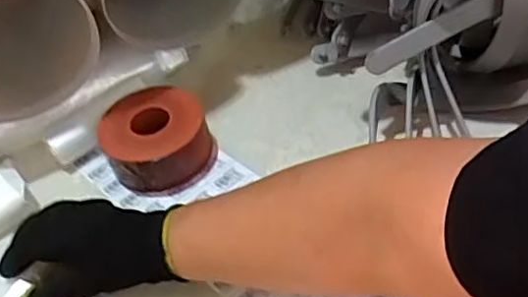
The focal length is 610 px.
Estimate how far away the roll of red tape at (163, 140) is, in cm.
60.1
